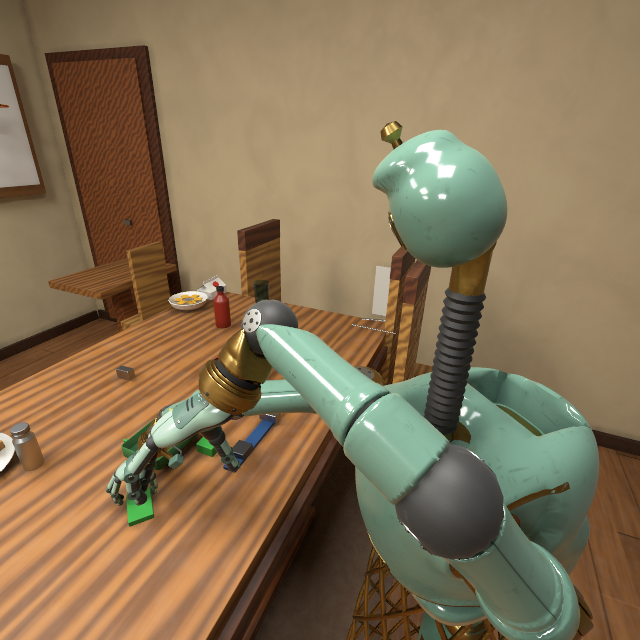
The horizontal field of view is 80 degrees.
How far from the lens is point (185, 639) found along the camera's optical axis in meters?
0.622

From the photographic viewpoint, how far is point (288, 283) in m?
2.879

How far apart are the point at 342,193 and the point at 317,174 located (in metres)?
0.207

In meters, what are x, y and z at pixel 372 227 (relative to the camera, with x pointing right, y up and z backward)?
(0.341, 0.600, -2.462)

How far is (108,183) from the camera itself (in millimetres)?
3119

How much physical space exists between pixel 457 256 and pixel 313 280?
2.453 m

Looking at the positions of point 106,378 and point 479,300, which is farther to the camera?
point 106,378

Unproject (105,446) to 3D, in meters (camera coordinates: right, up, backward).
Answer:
(-0.567, -0.335, -1.004)

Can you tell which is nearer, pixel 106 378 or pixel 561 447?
pixel 561 447

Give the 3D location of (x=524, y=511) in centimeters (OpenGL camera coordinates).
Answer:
(23.3, -21.9, -43.3)

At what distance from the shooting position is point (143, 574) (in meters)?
0.713

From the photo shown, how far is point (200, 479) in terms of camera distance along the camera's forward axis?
36.01 inches

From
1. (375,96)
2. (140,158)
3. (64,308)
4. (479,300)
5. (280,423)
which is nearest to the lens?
(479,300)

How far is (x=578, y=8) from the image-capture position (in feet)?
5.616

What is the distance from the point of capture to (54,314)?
11.474ft

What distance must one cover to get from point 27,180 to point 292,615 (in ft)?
11.462

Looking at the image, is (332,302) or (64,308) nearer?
(332,302)

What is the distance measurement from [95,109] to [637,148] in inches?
137.30

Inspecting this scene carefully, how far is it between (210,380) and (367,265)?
2.299 metres

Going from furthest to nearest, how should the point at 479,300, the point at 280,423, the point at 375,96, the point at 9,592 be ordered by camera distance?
the point at 375,96 → the point at 280,423 → the point at 9,592 → the point at 479,300

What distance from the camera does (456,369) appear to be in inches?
17.79

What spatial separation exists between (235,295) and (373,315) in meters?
1.092

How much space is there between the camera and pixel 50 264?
3.380 meters
